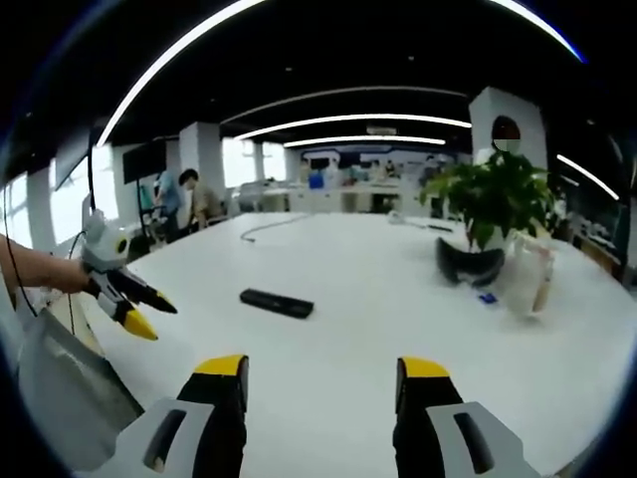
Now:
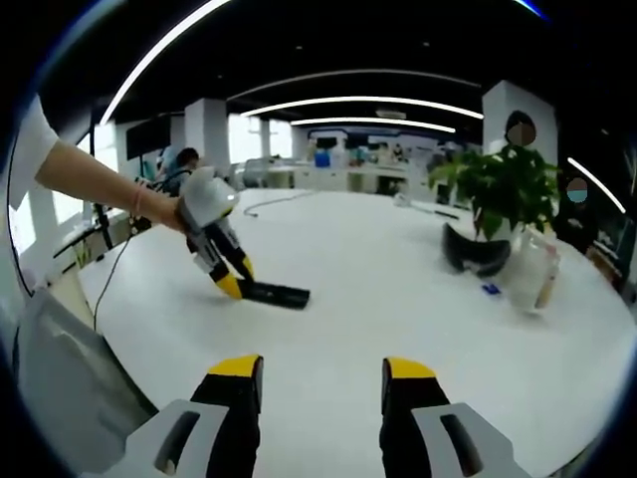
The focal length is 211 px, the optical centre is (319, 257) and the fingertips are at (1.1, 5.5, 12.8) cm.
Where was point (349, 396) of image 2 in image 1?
[353, 402]
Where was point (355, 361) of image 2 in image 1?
[358, 370]
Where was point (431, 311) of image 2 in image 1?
[429, 323]
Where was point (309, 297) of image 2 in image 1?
[312, 308]
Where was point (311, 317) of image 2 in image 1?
[313, 328]
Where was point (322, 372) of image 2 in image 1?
[326, 379]
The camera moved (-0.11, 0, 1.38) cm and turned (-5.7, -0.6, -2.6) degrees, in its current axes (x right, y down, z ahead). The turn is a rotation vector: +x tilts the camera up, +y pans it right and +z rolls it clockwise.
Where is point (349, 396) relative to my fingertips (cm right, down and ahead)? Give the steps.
In image 1: (353, 402)
Lens distortion: too large to triangulate
Estimated depth ≈ 18.4 cm
Right of the camera ≈ 3.2 cm
Down from the camera ≈ 14.5 cm
From the fingertips = (right, down, depth) - fingertips = (3.2, 14.5, 18.4) - (1.1, 5.5, 12.8) = (2.1, 9.0, 5.6) cm
Between the fingers? no
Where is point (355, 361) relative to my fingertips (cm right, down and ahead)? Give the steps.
In image 1: (358, 370)
Lens distortion: too large to triangulate
Estimated depth ≈ 22.5 cm
Right of the camera ≈ 4.3 cm
Down from the camera ≈ 12.3 cm
From the fingertips = (right, down, depth) - fingertips = (4.3, 12.3, 22.5) - (1.1, 5.5, 12.8) = (3.2, 6.8, 9.7) cm
Between the fingers? no
